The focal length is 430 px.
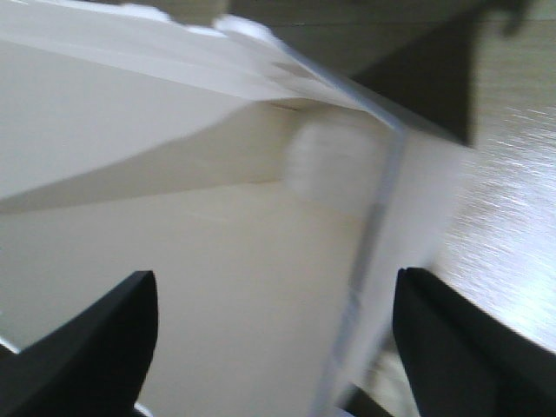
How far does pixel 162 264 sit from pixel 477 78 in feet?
1.478

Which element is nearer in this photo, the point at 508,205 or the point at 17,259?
the point at 17,259

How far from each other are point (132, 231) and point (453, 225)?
1.286 ft

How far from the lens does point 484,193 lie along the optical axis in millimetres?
536

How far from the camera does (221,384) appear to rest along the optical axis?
0.765 feet

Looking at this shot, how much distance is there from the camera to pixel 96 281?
28.8 cm

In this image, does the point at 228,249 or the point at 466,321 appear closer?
the point at 466,321

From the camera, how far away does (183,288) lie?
1.044 ft

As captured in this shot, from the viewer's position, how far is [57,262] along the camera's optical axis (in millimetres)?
287

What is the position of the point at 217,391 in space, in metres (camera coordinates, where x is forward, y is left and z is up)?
(0.228, 0.032, -0.103)

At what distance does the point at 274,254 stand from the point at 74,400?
1.191 feet

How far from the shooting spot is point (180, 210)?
425 millimetres

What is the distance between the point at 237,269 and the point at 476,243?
32.6 cm

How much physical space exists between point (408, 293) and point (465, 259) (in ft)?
1.593

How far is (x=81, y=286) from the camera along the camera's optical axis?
10.82 inches

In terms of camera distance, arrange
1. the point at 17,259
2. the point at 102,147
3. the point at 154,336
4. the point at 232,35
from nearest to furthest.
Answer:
the point at 154,336 < the point at 232,35 < the point at 17,259 < the point at 102,147

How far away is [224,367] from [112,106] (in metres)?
0.231

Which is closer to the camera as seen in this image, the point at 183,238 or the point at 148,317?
the point at 148,317

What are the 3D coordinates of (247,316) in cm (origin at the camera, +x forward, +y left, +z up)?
(30.6, 2.2, -8.6)

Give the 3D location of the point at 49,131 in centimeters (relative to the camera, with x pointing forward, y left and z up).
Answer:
(32.7, 17.2, 4.8)

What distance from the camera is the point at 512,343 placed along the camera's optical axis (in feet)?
0.256

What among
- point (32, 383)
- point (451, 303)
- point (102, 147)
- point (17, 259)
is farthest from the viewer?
point (102, 147)

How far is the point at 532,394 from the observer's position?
2.44 inches
